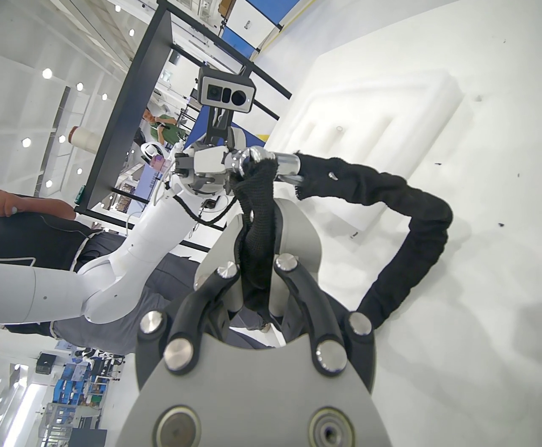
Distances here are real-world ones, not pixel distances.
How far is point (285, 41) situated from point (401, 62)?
13.401ft

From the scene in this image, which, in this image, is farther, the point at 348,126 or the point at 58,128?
the point at 58,128

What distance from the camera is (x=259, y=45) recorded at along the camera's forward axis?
13.752 feet

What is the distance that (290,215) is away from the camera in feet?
0.338

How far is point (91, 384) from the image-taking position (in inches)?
144.85

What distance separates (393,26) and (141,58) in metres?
0.727

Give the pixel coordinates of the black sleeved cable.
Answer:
(423, 211)

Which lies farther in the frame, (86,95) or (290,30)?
(86,95)

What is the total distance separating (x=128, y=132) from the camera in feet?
2.592

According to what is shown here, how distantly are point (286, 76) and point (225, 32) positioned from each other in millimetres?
2706

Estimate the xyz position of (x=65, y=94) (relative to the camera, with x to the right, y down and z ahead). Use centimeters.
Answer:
(-396.2, -244.3, 371.5)

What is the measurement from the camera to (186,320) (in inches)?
2.61

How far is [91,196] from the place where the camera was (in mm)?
651

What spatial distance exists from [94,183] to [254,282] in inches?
30.70

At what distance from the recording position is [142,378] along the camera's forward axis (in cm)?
5.6

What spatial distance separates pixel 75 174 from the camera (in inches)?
171.54

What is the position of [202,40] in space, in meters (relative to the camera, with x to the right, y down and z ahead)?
(-1.262, -3.644, 3.974)

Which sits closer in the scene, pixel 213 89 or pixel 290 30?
pixel 213 89
